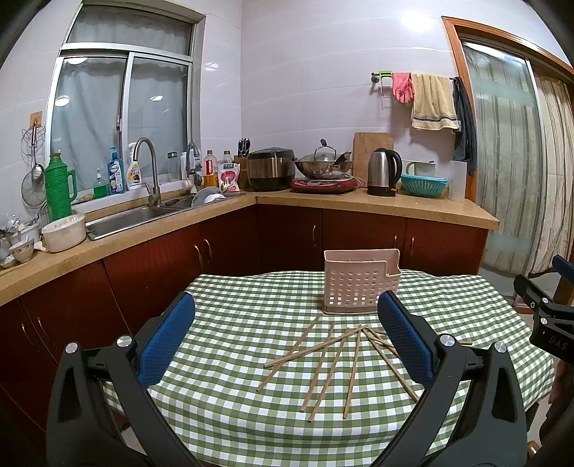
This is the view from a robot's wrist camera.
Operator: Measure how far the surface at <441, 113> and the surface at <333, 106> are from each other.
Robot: Roughly 0.71 meters.
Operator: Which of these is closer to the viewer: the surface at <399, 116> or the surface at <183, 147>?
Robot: The surface at <399, 116>.
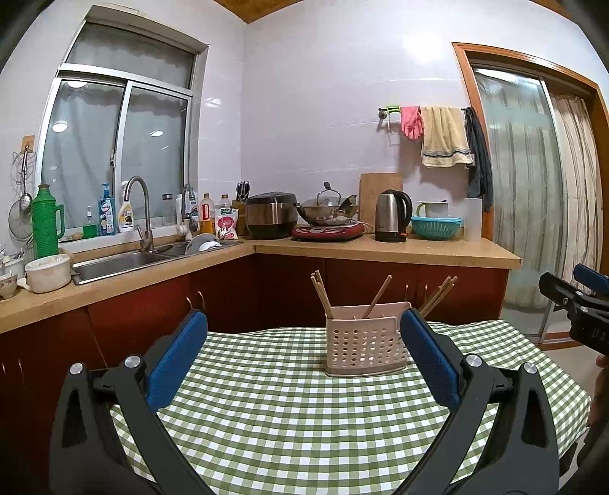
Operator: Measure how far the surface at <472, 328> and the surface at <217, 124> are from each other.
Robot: Roughly 1.87 meters.
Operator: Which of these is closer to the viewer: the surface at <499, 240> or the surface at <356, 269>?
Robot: The surface at <356, 269>.
